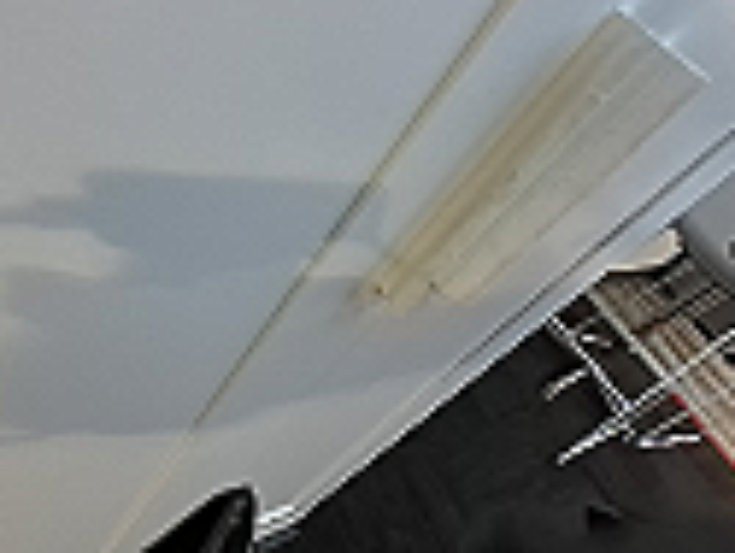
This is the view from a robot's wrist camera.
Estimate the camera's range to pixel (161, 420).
About 38.7 cm.
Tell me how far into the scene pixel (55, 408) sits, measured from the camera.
About 30.0 cm.
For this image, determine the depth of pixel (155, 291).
About 26.1 cm.
